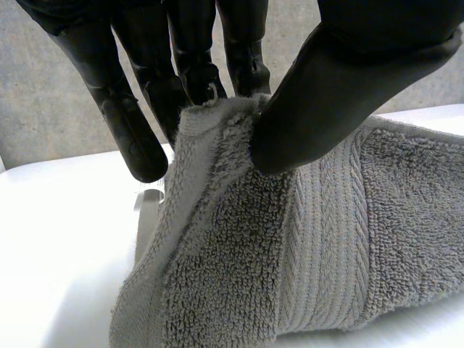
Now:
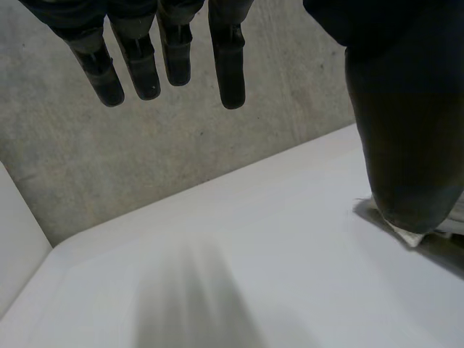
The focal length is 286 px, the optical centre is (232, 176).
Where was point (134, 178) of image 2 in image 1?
[101, 123]
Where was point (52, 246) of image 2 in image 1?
[5, 169]
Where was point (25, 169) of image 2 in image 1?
out of view
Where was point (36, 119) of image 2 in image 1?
[13, 40]
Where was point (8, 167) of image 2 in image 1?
out of view
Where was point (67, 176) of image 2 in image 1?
[35, 105]
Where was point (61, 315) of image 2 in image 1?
out of view
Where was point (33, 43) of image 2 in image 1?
out of view
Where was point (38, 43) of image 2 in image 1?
out of view
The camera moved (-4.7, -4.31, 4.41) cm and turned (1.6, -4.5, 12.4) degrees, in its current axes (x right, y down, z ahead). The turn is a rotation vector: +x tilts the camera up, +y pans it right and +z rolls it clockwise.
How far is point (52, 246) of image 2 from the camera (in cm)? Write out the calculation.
Match in image 1: (5, 169)
Lens distortion: small
Without the rotation = (5, 169) rotated by (-1.6, 4.5, -12.4) degrees = (43, 221)
Shift in y = 221 - 246 = -25 px
Pixels from centre = 221 - 176 = 45 px
Depth = (focal length × move down - pixels from centre × move ahead) / shift = (286 × (-4.31) - 45 × 4.41) / (-25) = (-1232.66 - 198.45) / (-25) = -1431.11 / (-25) = 57.2 cm
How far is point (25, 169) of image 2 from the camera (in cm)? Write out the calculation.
Match in image 1: out of view, so can't triangulate
Estimated depth ≈ 52.4 cm
